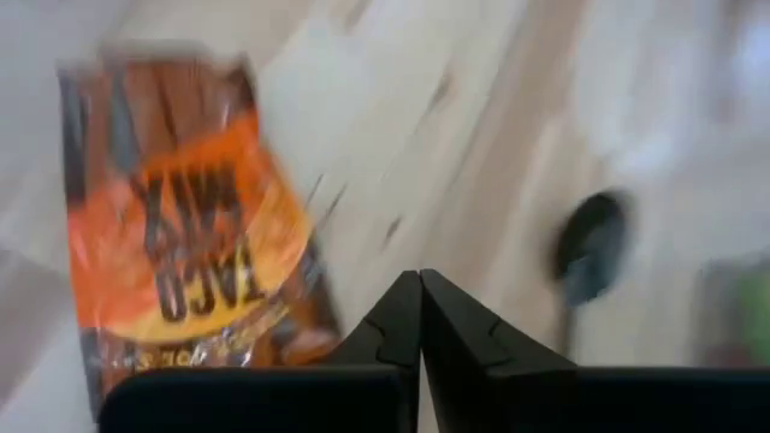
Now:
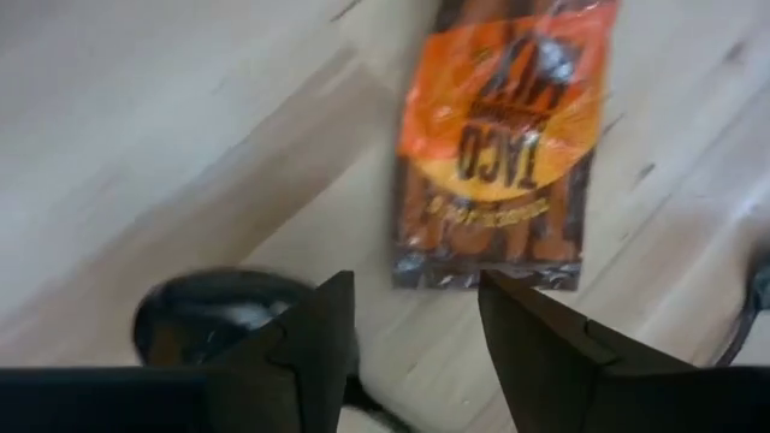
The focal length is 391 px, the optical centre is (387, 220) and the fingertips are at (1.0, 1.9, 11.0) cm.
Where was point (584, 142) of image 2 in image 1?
[298, 235]
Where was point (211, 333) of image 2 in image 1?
out of view
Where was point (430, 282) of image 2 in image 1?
out of view
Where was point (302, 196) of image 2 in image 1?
out of view
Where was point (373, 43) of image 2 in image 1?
[29, 236]
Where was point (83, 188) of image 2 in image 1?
out of view
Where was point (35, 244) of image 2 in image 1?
out of view
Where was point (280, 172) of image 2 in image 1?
out of view
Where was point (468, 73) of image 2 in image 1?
[124, 230]
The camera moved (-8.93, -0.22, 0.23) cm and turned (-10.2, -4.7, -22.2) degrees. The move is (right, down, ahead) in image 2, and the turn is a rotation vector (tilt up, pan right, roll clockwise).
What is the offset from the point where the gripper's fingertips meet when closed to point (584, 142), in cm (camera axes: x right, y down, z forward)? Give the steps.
Same point in image 1: (298, 235)
Lens distortion: small
Corrected for the turn = (298, 235) rotated by (10.2, 4.7, 22.2) degrees = (344, 138)
Shift in x = 344 - 584 = -240 px
Pixels from centre = 344 - 387 = -43 px
Depth = (focal length × move right - pixels from centre × move ahead) / shift = (391 × (-8.93) - (-43) × 0.23) / (-240) = (-3491.63 - (-9.89)) / (-240) = -3481.74 / (-240) = 14.5 cm
Right of the camera = (x - centre x) × depth / focal length = (584 - 387) × 14.5 / 391 = 7.3 cm
Down from the camera = (y - centre y) × depth / focal length = (142 - 220) × 14.5 / 391 = -2.9 cm
From the fingertips = (right, down, depth) - fingertips = (7.3, -2.9, 14.5) - (1.0, 1.9, 11.0) = (6.3, -4.8, 3.5) cm
Between the fingers? no
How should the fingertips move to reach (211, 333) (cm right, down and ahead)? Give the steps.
Same point in image 1: out of view, so can't triangulate
Depth by eye ≈ 9.8 cm
Right of the camera = (x - centre x) × depth / focal length = (211 - 387) × 9.8 / 391 = -4.4 cm
Down from the camera = (y - centre y) × depth / focal length = (333 - 220) × 9.8 / 391 = 2.8 cm
From the fingertips = (right, down, depth) - fingertips = (-4.4, 2.8, 9.8) - (1.0, 1.9, 11.0) = (-5.4, 0.9, -1.2) cm
Between the fingers? no
